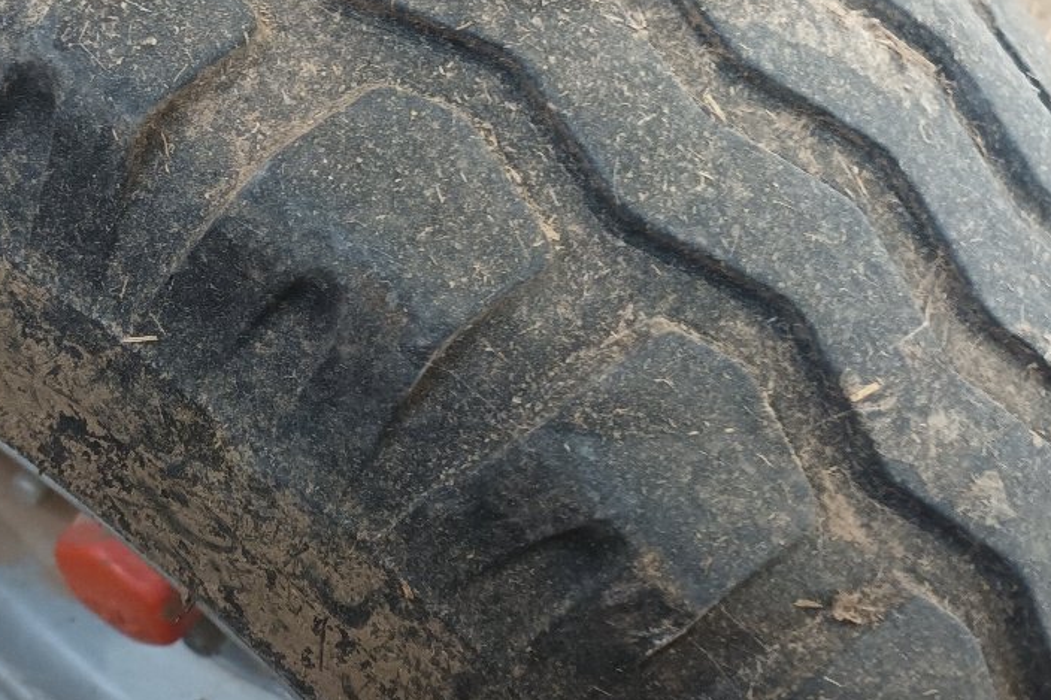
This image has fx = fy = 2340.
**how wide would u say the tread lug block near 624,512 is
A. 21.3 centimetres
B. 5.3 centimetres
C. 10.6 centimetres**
B. 5.3 centimetres

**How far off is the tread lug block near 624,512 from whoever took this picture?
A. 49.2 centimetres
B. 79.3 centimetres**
A. 49.2 centimetres

